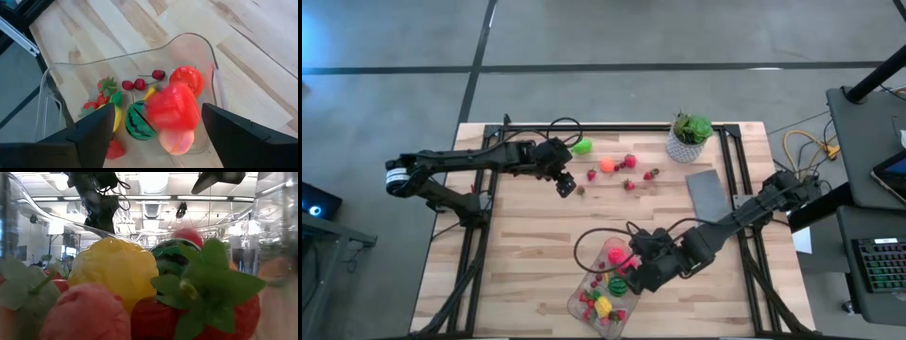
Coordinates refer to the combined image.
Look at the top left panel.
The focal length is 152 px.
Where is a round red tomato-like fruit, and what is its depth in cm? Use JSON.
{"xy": [188, 80], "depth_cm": 22.9}
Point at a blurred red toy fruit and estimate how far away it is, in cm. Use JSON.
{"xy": [172, 108], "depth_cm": 19.1}
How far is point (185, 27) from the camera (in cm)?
29.5
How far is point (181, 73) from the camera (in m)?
0.23
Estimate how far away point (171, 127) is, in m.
0.20
